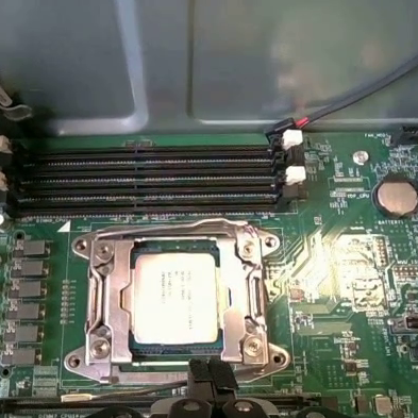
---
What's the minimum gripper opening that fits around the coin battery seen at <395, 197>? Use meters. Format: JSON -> {"answer_m": 0.023}
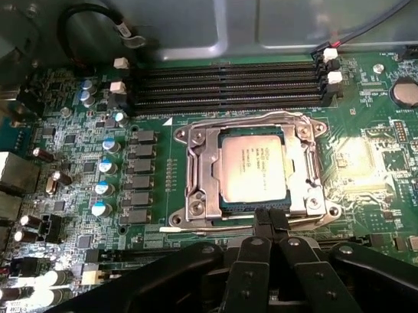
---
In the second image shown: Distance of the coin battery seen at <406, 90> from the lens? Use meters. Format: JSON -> {"answer_m": 0.215}
